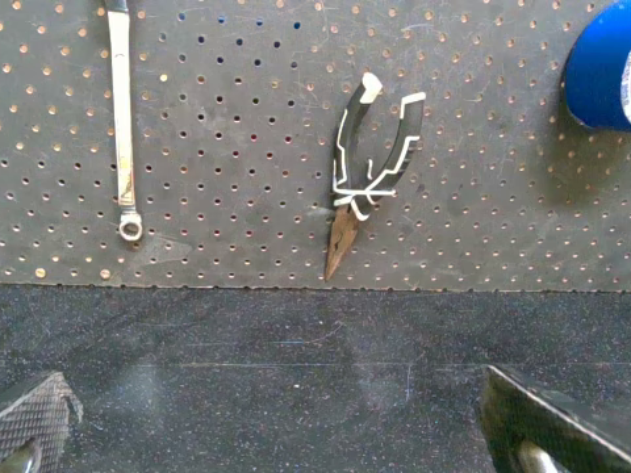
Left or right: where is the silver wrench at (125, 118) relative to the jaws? Left!
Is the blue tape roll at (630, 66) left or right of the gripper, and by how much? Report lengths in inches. Best guess: 8.6 inches right.
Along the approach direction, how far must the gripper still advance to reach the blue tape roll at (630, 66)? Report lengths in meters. It's 0.233 meters.
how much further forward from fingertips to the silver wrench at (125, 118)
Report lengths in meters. Roughly 0.229 meters ahead of the tips.
